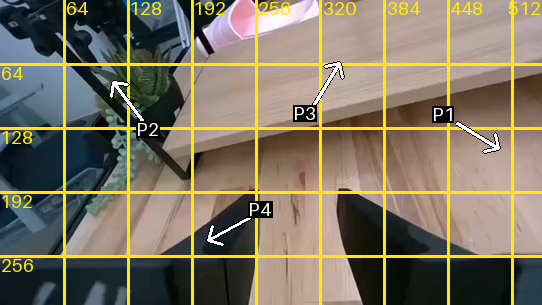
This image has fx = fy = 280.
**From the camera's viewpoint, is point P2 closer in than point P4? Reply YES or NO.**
NO.

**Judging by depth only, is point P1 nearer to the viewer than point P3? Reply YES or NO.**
YES.

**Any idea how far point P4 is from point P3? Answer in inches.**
9.2

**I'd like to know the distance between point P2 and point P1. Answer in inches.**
13.9

